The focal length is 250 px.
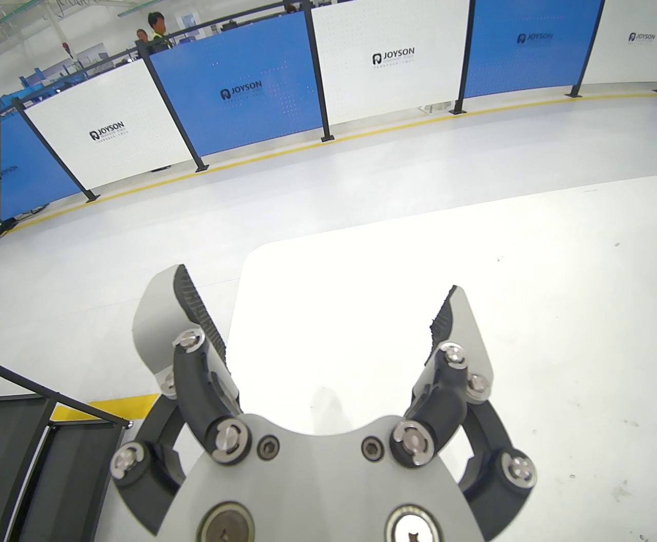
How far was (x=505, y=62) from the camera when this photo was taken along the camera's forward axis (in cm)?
222.8

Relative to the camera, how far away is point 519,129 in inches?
81.72

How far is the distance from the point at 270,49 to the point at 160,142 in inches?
55.06

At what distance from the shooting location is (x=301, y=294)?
13.97 inches

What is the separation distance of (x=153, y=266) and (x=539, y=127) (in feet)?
11.068

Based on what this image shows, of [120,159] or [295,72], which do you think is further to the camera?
[120,159]

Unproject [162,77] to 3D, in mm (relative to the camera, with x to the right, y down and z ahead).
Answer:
(-1405, -1795, 2067)

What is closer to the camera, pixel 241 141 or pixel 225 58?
pixel 225 58

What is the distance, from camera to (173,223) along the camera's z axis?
75.99 inches

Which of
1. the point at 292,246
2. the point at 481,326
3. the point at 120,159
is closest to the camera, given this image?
the point at 481,326

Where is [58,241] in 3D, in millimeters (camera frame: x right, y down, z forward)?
(-2411, -331, 2109)

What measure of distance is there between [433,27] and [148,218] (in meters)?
3.036

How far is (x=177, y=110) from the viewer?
2264mm

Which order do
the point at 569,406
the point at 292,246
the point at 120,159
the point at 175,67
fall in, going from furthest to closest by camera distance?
1. the point at 120,159
2. the point at 175,67
3. the point at 292,246
4. the point at 569,406

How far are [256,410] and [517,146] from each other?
102.80 inches

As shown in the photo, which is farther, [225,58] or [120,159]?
[120,159]

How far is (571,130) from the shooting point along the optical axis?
193.9 cm

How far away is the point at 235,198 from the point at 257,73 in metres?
1.232

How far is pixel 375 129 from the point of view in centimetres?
258.0

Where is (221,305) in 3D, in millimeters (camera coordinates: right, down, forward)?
(-505, 147, 1269)

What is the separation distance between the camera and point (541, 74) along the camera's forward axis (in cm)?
228.9

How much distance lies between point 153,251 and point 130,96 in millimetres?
1638

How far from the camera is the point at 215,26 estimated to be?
6.347 ft
